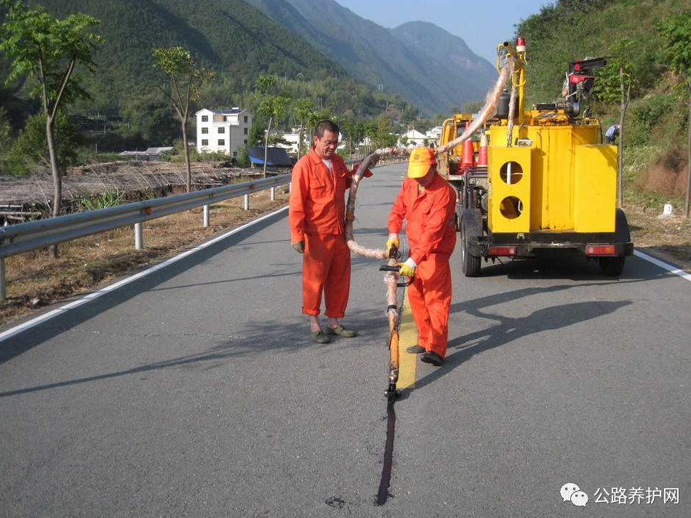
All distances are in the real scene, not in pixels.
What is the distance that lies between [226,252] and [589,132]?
5793mm

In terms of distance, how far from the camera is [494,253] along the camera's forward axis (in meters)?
8.82

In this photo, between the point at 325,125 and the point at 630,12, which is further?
the point at 630,12

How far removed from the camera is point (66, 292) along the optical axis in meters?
8.31

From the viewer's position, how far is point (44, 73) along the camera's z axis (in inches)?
465

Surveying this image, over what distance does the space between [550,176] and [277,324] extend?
159 inches

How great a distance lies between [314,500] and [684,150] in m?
19.6

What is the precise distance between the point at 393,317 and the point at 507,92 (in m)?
5.60

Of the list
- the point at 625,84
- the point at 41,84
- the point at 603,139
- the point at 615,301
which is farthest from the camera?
the point at 625,84

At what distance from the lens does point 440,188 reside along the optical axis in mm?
5792

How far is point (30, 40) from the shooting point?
11.3 meters

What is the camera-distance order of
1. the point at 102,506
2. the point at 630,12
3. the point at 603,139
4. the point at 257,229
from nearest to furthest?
the point at 102,506 < the point at 603,139 < the point at 257,229 < the point at 630,12

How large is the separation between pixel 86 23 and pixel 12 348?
719cm

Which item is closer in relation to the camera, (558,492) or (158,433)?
(558,492)

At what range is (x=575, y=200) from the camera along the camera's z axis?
8.74m

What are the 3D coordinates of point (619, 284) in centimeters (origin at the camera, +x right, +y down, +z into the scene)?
(344, 32, 898)

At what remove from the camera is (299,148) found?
154 feet

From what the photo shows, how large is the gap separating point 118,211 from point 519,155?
5.60m

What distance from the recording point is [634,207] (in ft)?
61.9

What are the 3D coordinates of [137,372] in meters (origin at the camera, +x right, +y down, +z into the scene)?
(-1.59, 0.86, 5.47)

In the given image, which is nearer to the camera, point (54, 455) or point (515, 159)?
point (54, 455)

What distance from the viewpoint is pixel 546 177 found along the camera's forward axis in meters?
8.80

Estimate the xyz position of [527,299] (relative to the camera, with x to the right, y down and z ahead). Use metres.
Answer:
(2.07, 0.46, 8.10)
